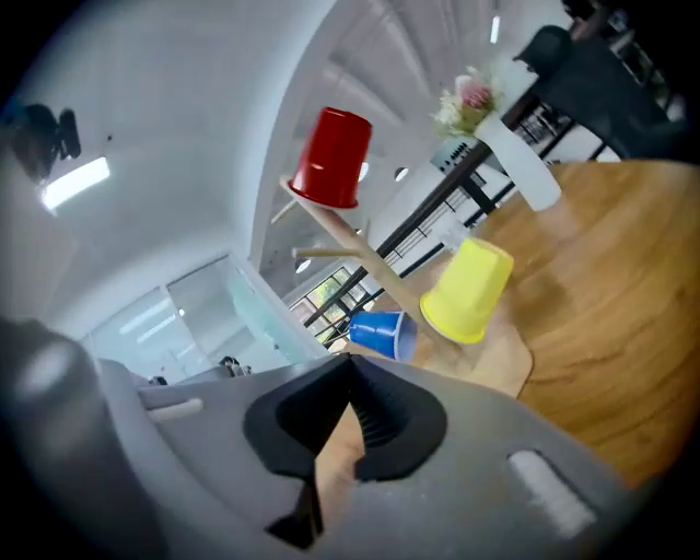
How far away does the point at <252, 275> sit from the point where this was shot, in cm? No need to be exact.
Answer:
190 centimetres.
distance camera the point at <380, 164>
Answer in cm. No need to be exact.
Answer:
569 centimetres.
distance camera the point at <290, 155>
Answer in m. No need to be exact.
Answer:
2.66 metres.
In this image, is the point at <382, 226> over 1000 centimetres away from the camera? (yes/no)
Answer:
No.
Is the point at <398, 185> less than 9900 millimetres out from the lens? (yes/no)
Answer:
Yes.
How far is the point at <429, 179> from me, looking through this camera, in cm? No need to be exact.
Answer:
538 centimetres.
